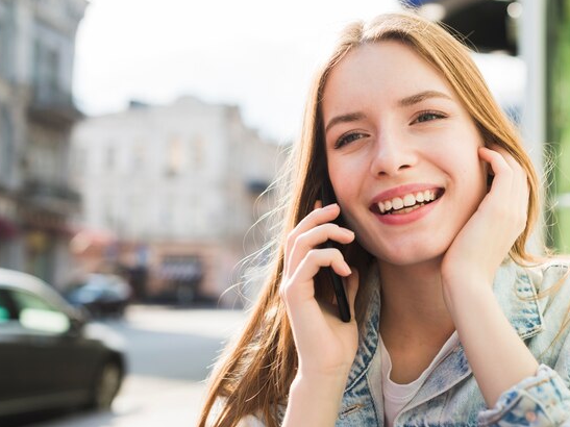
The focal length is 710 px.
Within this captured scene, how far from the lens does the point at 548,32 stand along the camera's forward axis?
11.5ft

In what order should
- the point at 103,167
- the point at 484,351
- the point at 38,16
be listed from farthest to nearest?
the point at 103,167 → the point at 38,16 → the point at 484,351

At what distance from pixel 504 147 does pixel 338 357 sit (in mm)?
661

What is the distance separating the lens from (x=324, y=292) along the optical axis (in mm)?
1864

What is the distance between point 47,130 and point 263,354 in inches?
1201

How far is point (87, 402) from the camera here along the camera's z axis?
29.6 feet

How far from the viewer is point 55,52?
2987cm

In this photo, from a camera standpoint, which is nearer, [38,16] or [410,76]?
[410,76]

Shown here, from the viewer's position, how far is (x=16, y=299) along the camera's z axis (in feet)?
25.4

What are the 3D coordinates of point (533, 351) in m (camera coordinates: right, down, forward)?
(0.52, 0.29, 1.50)

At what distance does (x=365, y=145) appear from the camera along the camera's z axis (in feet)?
5.58

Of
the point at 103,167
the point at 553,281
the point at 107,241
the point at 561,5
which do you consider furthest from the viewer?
the point at 103,167

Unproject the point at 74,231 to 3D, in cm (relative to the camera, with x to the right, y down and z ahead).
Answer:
(-955, 83, 3256)

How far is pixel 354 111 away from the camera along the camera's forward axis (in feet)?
5.51

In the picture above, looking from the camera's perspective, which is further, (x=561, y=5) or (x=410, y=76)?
(x=561, y=5)

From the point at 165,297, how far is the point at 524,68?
148ft

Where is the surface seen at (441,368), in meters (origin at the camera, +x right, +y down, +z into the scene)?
(0.35, 0.35, 1.61)

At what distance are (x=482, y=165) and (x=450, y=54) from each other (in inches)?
10.9

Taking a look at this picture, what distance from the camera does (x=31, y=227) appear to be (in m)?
29.7

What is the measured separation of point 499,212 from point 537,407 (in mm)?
476

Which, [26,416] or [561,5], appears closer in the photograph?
[561,5]

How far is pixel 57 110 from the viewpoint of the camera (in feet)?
96.9

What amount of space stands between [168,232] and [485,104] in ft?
155
